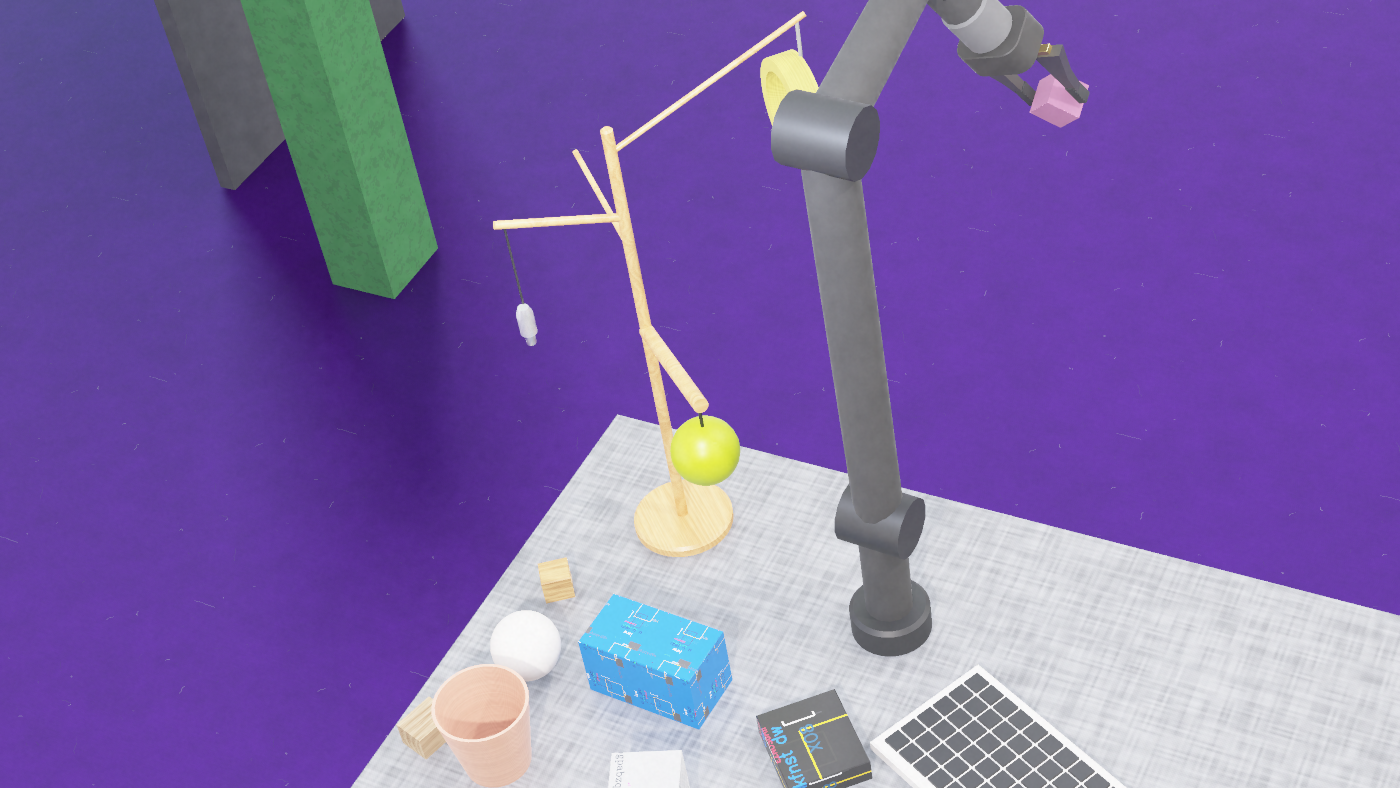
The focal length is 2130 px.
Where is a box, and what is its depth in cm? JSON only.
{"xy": [814, 744], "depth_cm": 188.3}
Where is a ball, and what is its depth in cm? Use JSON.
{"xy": [526, 644], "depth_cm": 197.0}
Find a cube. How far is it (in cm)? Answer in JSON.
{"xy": [556, 580], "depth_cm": 206.5}
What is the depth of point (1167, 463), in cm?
312.4
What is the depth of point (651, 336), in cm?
194.1
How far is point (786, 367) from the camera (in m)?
3.387
